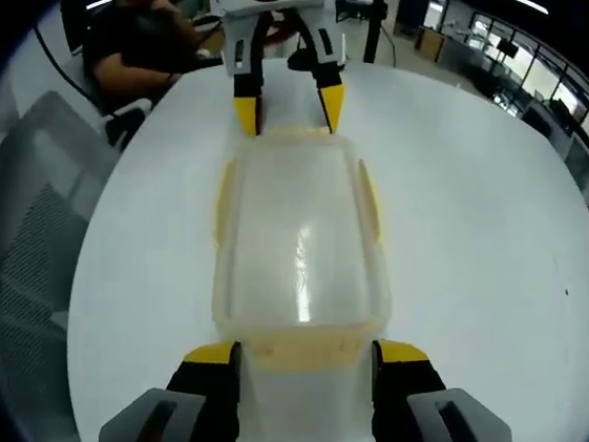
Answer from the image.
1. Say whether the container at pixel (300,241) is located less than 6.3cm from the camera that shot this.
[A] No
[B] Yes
A
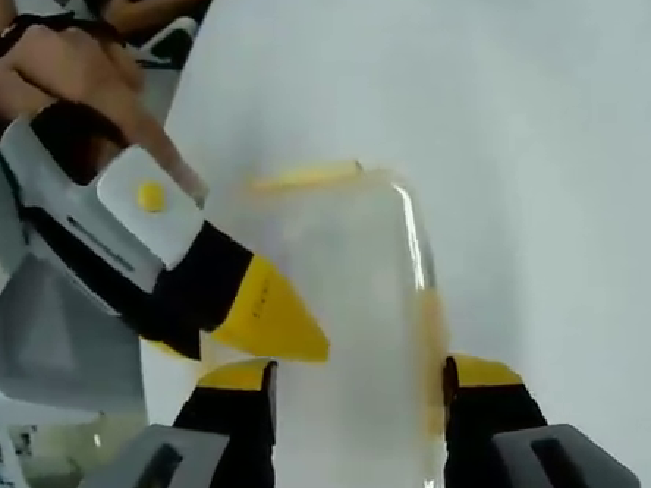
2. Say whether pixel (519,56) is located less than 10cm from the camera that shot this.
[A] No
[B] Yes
A
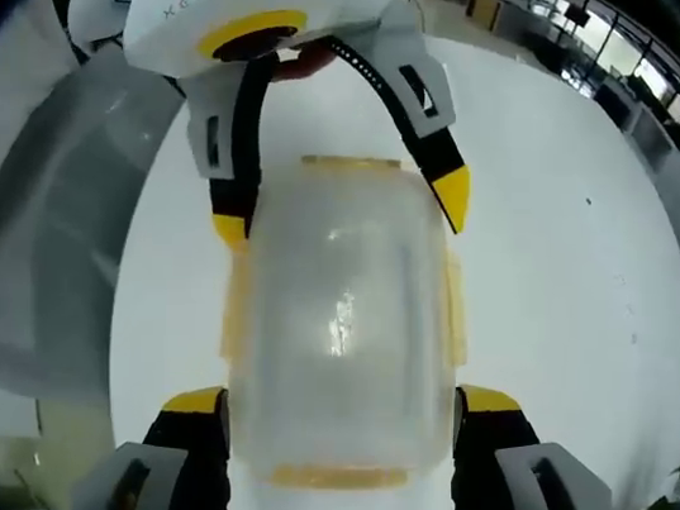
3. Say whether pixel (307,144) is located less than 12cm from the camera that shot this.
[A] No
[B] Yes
A
